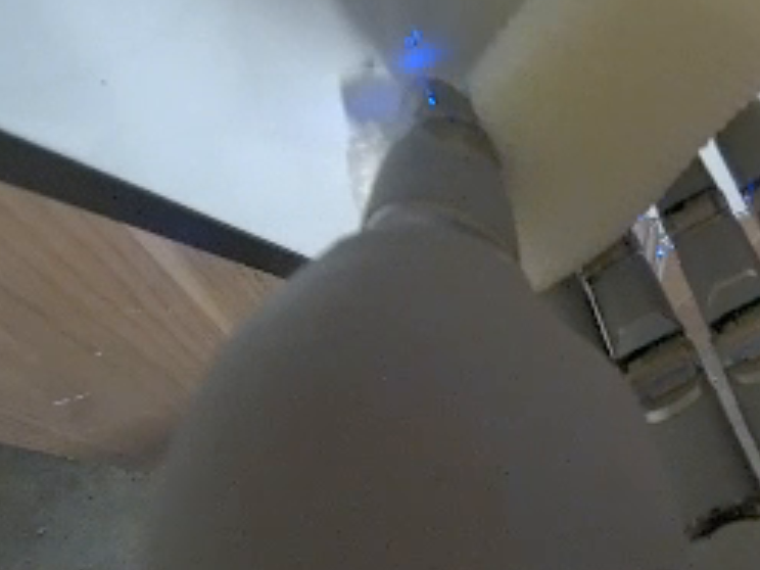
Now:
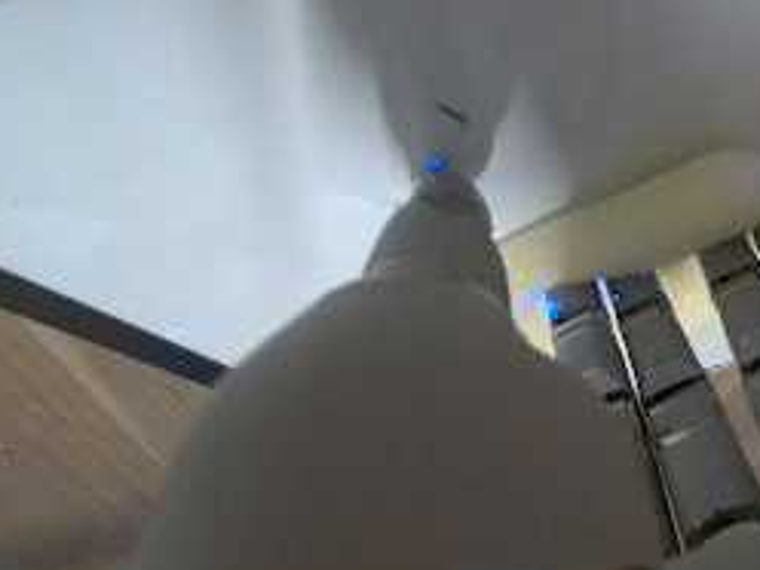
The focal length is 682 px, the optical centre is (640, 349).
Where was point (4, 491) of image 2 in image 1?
[106, 397]
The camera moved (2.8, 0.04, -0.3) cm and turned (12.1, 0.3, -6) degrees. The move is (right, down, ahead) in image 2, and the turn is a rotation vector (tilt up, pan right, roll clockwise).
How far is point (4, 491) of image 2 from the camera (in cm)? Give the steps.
Same point in image 1: (106, 397)
Lens distortion: small, but non-square pixels can throw off triangulation
Depth by eye ≈ 24.4 cm
